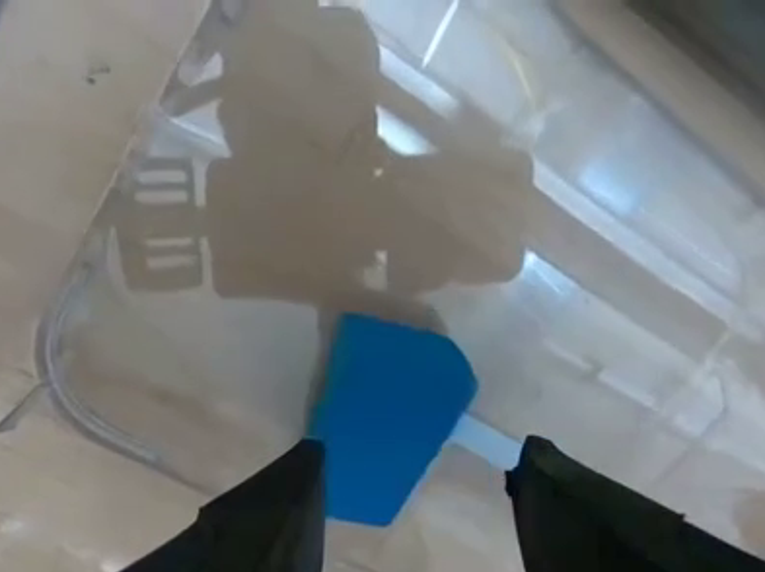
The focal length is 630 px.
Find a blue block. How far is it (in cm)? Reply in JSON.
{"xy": [388, 421], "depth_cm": 15.2}
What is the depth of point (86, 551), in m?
0.182
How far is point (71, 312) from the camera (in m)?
0.154
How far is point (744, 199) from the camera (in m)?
0.161
